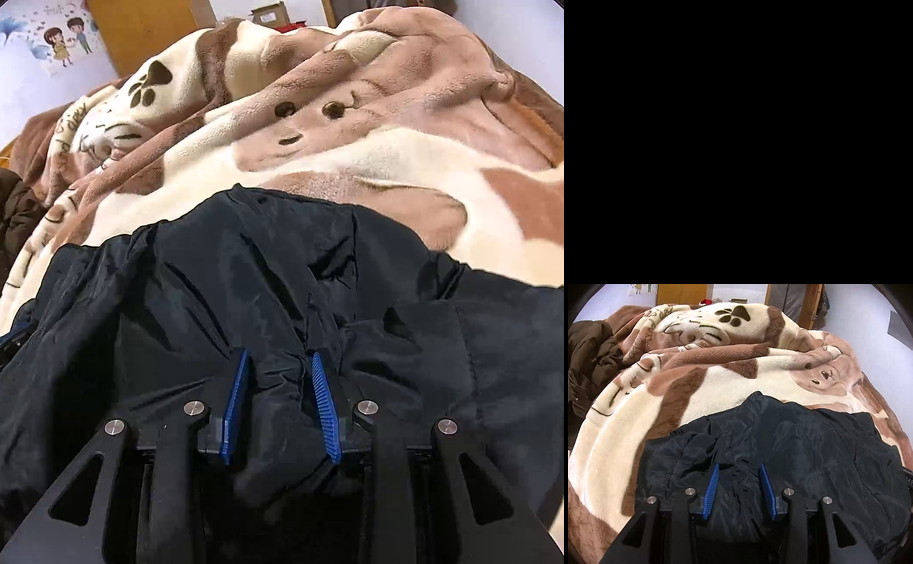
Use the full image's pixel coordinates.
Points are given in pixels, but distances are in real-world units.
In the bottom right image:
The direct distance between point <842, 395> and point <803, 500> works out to 374 mm.
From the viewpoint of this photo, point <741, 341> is 366 mm away.
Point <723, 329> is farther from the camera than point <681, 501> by 263 mm.
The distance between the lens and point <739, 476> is 110 mm.
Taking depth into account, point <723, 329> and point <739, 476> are 426 mm apart.
